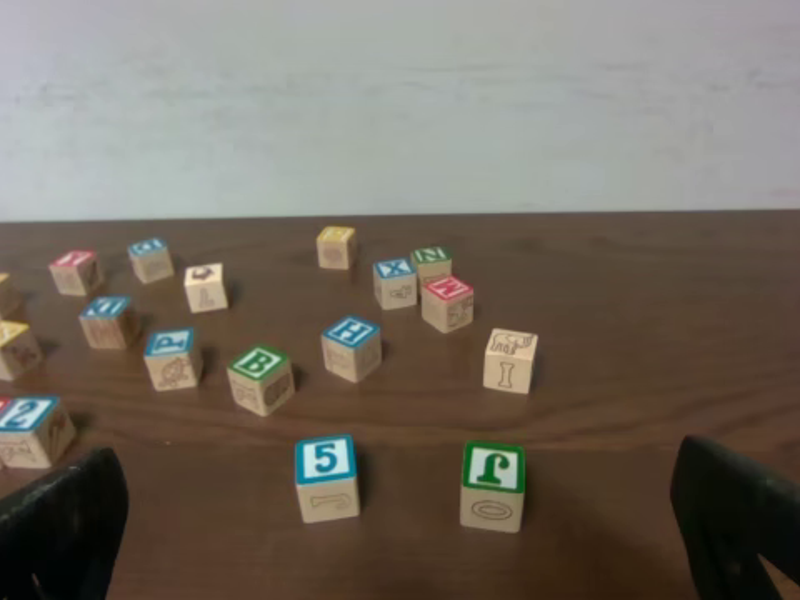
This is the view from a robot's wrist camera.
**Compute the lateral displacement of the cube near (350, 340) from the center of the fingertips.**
27 mm to the left

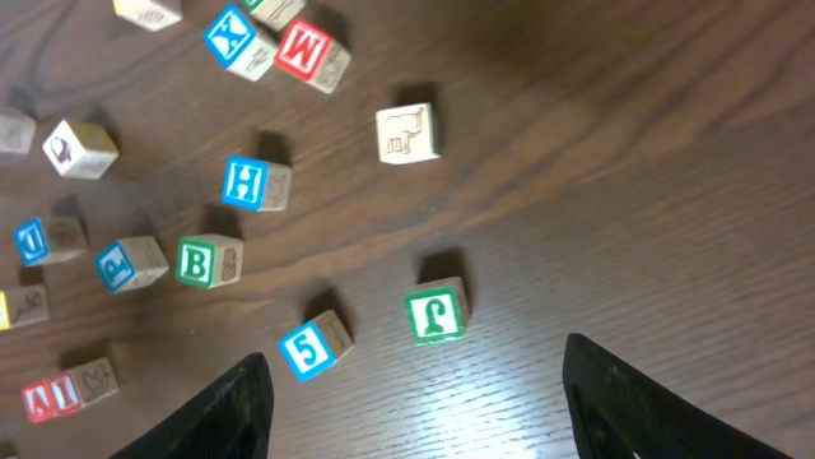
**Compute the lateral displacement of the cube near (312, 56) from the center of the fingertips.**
55 mm to the left

